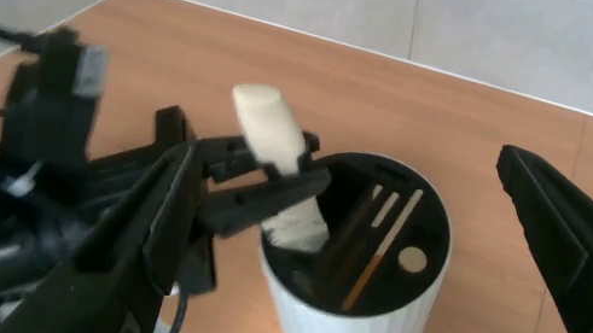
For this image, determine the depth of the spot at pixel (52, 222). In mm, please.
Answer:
255 mm
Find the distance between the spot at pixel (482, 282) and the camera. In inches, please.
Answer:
17.1 in
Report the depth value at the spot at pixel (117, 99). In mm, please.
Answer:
773 mm
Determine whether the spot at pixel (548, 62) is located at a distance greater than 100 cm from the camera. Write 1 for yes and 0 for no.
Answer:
0
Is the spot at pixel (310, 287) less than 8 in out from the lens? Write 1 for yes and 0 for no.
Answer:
0
